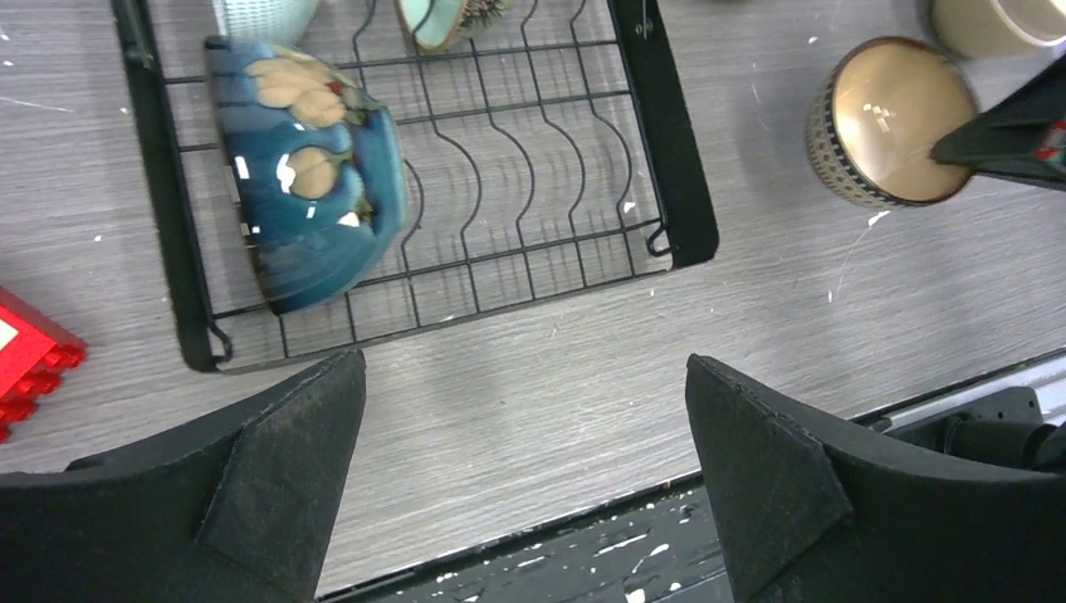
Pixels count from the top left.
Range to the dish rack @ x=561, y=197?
approx. 36.7 centimeters
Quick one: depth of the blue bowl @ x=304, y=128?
approx. 20.0 centimeters
